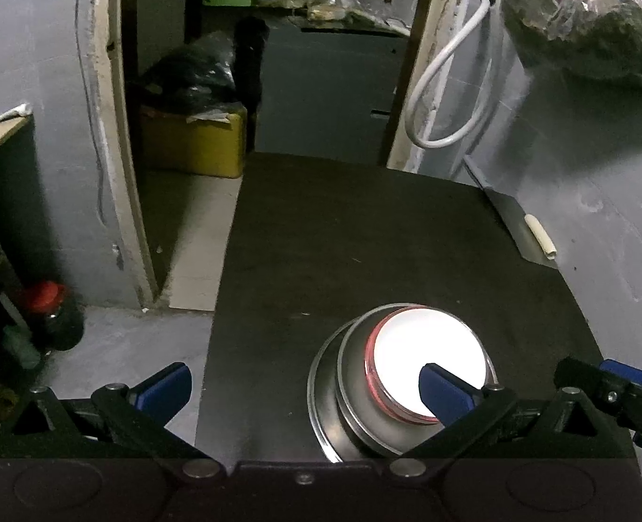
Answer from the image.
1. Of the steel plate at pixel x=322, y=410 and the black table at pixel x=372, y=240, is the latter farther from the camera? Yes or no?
yes
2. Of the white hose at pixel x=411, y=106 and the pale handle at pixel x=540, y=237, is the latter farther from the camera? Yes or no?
no
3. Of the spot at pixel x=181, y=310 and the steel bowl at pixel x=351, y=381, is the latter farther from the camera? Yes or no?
no
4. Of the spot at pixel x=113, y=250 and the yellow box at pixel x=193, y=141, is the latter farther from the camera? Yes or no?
yes
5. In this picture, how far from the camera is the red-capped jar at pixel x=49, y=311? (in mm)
848
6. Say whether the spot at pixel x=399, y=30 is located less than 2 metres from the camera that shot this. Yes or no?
yes
